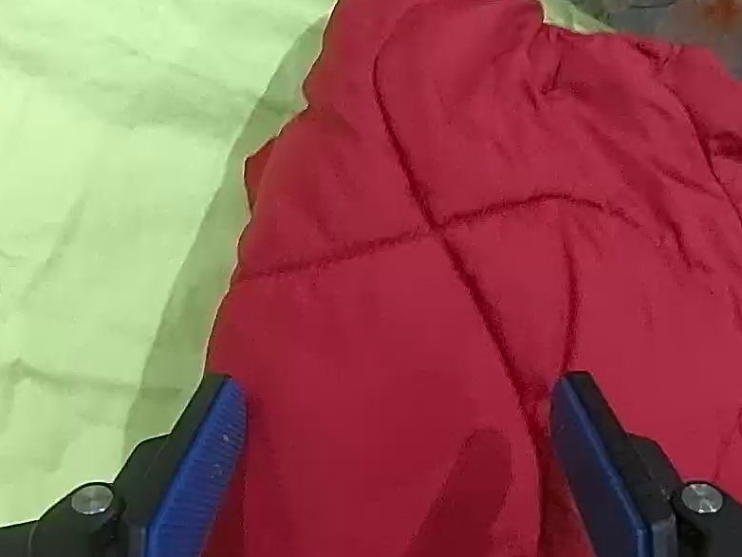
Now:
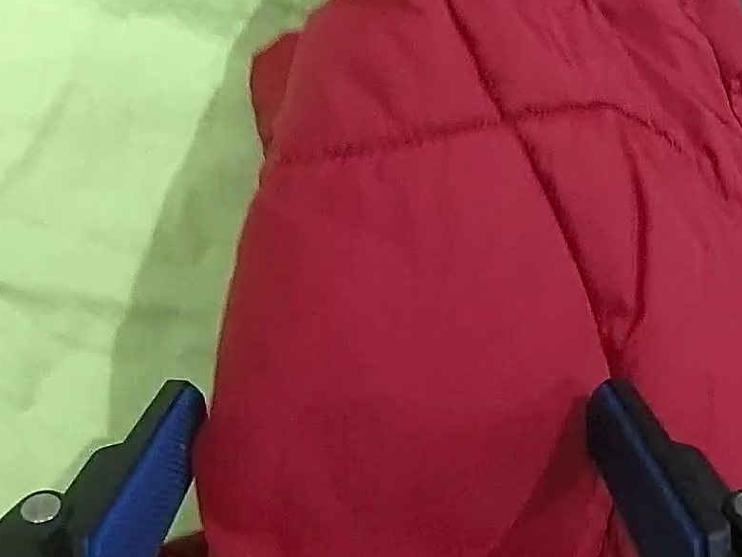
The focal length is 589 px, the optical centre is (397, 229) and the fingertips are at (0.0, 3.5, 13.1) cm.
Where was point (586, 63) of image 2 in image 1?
[529, 157]
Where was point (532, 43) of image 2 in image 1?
[468, 149]
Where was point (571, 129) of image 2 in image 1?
[501, 228]
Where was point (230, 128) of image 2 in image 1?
[227, 227]
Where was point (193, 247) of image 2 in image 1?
[192, 337]
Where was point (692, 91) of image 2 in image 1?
[657, 163]
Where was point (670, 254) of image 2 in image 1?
[602, 336]
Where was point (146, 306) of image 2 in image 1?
[153, 387]
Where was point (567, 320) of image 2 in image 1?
[491, 404]
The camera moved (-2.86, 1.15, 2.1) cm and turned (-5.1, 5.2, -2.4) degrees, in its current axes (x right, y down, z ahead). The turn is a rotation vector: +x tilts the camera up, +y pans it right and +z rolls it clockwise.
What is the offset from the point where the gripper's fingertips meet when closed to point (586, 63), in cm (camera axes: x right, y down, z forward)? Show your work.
Same point in image 1: (529, 157)
Lens distortion: too large to triangulate
Depth by eye ≈ 15.3 cm
Right of the camera ≈ 5.3 cm
Down from the camera ≈ -4.6 cm
From the fingertips = (right, down, depth) - fingertips = (5.3, -4.6, 15.3) - (0.0, 3.5, 13.1) = (5.3, -8.1, 2.2) cm
Would the fingertips close on that exact spot? no
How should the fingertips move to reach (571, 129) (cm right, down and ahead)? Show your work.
Same point in image 1: (501, 228)
Lens distortion: small
Without the rotation = (501, 228) rotated by (5.1, -5.2, 2.4) degrees = (448, 179)
Shift in x = 448 - 571 = -123 px
Pixels from centre = 448 - 397 = 51 px
Depth = (focal length × move right - pixels from centre × move ahead) / shift = (589 × (-2.86) - 51 × 2.1) / (-123) = (-1684.54 - 107.1) / (-123) = -1791.64 / (-123) = 14.6 cm
Right of the camera ≈ 4.5 cm
Down from the camera ≈ -2.6 cm
From the fingertips = (right, down, depth) - fingertips = (4.5, -2.6, 14.6) - (0.0, 3.5, 13.1) = (4.5, -6.1, 1.5) cm
Would the fingertips close on that exact spot? no
